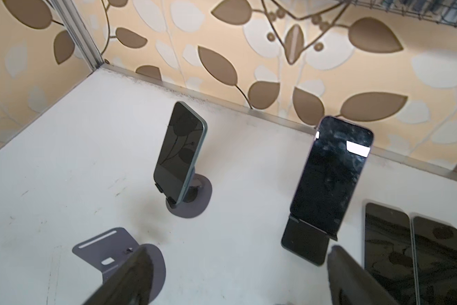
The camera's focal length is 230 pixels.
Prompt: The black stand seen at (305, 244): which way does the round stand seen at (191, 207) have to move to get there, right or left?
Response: right

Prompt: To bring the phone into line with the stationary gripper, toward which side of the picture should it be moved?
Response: left

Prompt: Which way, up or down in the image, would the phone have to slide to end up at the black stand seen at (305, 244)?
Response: down

